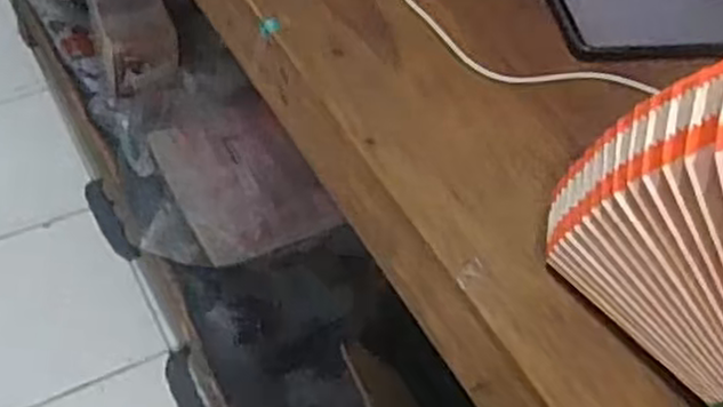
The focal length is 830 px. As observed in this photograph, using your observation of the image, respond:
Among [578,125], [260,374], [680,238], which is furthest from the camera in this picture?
[260,374]

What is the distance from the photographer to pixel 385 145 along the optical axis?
1.715 feet

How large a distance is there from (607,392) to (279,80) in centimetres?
29.4

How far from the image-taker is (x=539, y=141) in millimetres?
540

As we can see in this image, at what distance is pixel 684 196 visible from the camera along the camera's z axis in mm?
389

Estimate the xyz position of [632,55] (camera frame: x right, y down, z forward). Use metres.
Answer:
(0.189, -0.105, 0.590)

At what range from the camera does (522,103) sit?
0.557m

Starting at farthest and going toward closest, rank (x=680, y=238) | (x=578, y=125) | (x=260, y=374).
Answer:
(x=260, y=374) → (x=578, y=125) → (x=680, y=238)

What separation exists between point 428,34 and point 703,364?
286mm

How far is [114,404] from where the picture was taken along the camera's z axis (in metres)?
1.224

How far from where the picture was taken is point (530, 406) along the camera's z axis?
0.453 m

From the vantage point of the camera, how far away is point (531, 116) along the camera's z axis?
1.807ft

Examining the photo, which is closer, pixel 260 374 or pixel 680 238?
pixel 680 238

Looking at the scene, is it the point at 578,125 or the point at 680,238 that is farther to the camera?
the point at 578,125

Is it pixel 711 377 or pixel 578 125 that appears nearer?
pixel 711 377

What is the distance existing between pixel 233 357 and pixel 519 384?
0.760 metres

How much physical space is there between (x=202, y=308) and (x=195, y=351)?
2.41 inches

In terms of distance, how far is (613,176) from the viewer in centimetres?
42.5

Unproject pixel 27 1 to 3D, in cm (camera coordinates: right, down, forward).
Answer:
(-58.8, -35.5, 139.8)

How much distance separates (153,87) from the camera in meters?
1.227

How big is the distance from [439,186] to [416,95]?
0.245 feet

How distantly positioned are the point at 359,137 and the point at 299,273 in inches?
26.71

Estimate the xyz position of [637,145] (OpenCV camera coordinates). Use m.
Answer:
(0.136, -0.029, 0.418)
